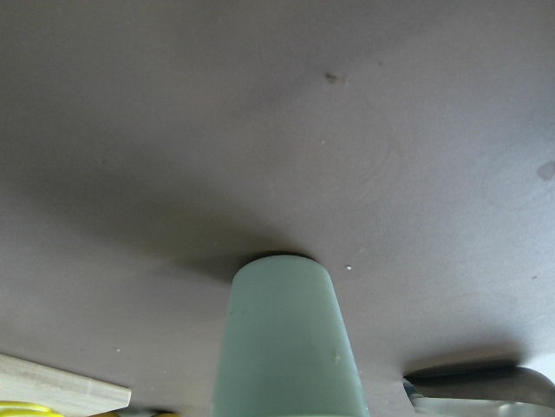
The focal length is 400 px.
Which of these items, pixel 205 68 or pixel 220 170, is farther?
pixel 220 170

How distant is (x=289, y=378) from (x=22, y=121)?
14.3 centimetres

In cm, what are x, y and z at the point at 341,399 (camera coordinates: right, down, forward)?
(2.6, 8.1, 16.8)

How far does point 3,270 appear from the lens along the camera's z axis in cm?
22.0

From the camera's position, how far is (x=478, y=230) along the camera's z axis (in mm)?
210

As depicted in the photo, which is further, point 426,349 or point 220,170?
point 426,349

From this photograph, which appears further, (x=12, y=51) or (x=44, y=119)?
(x=44, y=119)

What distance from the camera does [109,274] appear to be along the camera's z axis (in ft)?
0.751

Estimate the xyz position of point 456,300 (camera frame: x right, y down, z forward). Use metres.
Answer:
(0.123, 0.064, 0.276)

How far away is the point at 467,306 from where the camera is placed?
0.285m

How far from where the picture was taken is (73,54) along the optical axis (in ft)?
0.407

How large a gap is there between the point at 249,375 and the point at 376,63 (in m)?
0.135

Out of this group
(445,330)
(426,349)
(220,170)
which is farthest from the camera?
(426,349)

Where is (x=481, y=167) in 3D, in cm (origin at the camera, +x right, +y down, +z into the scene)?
(8.7, -1.7, 17.2)

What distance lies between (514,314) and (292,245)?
198 mm

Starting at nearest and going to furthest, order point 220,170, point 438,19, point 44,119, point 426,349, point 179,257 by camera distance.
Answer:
1. point 438,19
2. point 44,119
3. point 220,170
4. point 179,257
5. point 426,349

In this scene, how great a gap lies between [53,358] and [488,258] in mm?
336

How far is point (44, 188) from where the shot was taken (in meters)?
0.171

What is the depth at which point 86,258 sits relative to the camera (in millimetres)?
215

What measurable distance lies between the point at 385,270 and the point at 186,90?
0.160 m

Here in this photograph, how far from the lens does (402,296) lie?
26.8 centimetres

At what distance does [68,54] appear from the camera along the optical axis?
0.124m

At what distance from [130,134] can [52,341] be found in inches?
9.09
